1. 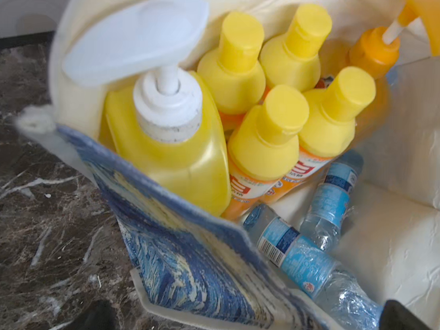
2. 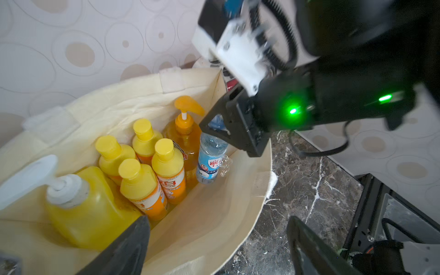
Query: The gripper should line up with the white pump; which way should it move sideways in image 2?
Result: Left.
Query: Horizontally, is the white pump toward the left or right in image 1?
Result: Left.
